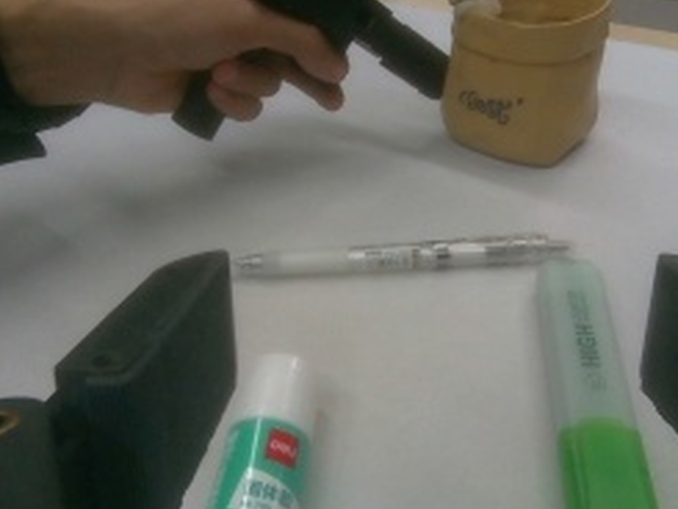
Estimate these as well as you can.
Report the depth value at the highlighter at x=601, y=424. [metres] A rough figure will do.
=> ~0.17 metres
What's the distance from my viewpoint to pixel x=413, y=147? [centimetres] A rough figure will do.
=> ~35 centimetres
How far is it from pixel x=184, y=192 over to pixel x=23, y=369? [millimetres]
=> ~128 millimetres
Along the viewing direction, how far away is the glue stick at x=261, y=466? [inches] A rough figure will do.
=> ~7 inches
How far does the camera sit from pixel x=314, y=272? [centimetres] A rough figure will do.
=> ~27 centimetres
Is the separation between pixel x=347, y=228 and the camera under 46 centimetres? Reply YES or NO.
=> YES
